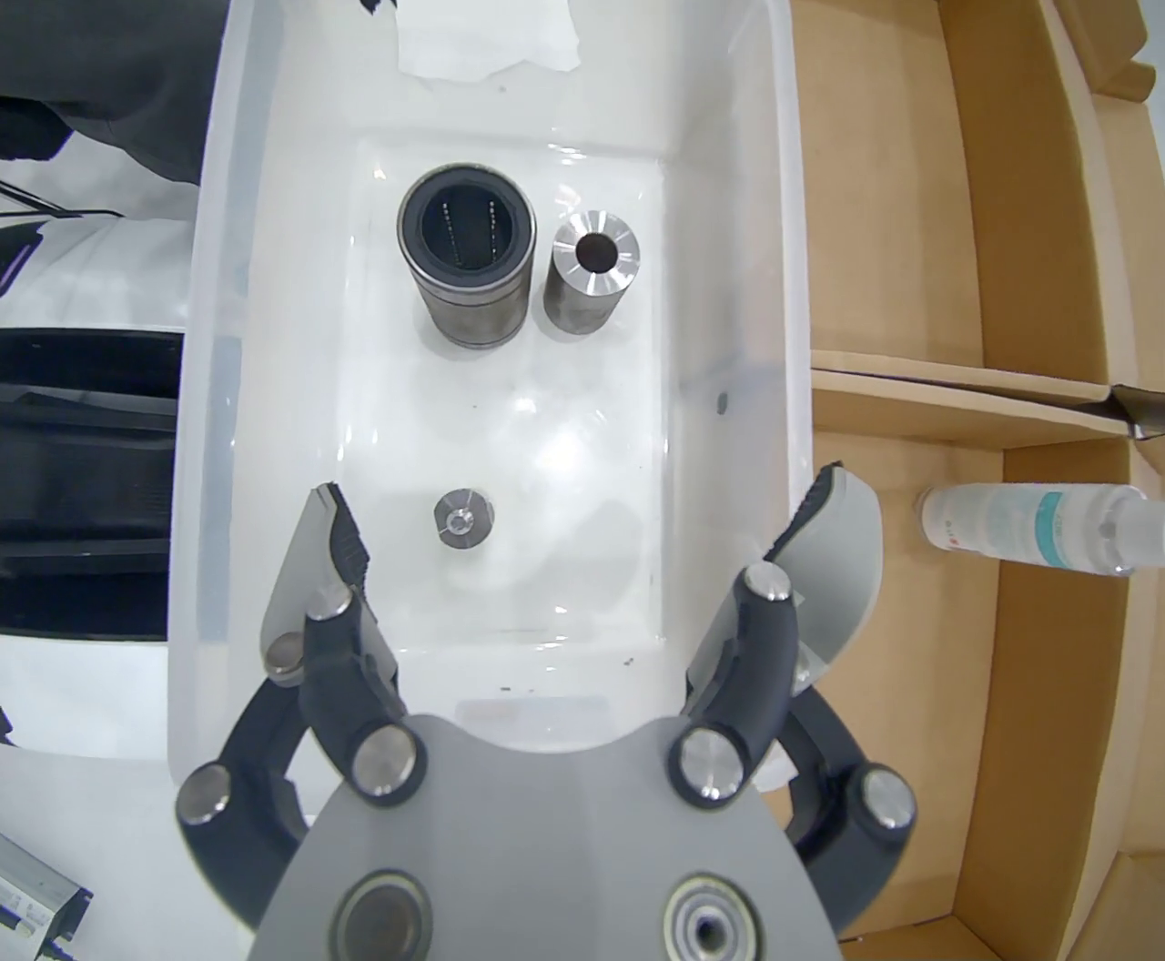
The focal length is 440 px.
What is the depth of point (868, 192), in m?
0.254
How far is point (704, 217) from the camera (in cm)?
20.7
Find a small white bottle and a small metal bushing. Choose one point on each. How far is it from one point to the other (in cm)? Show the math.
Small white bottle: pixel (1019, 530), depth ≈ 19.0 cm
Small metal bushing: pixel (462, 522), depth ≈ 17.3 cm
Gap across the image ≈ 25.6 cm
Depth gap = 19.0 − 17.3 = 1.7 cm
Distance = √(gap across the image² + depth gap²) = √(25.6² + 1.7²) = 25.7 cm
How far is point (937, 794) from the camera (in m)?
0.246
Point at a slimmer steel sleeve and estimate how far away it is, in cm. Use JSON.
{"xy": [593, 274], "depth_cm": 18.3}
